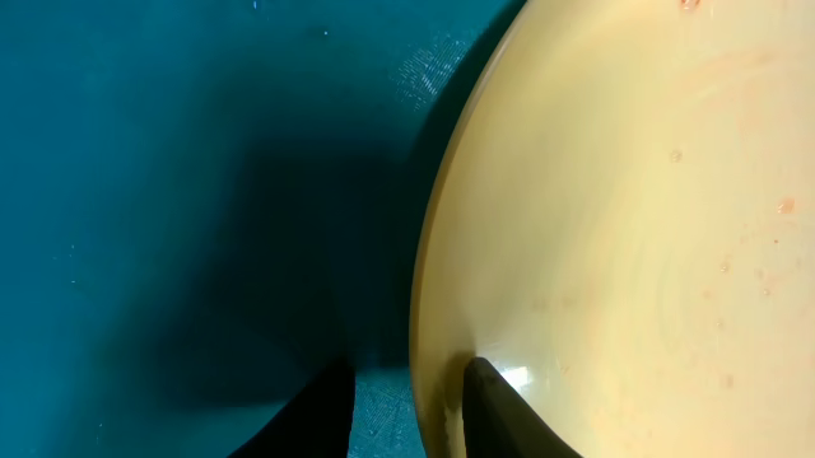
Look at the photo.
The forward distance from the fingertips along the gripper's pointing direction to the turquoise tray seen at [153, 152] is 1.0cm.
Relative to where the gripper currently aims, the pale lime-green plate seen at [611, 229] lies 4.9cm to the right and 2.9cm up.
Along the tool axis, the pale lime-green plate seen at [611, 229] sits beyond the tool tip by 1.7cm.
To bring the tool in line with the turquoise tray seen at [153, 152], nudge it left.
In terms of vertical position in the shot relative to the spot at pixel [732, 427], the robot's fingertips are further up.
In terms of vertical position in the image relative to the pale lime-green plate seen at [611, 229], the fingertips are further down.
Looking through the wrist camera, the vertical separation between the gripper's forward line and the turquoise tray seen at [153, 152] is 5.0cm up.
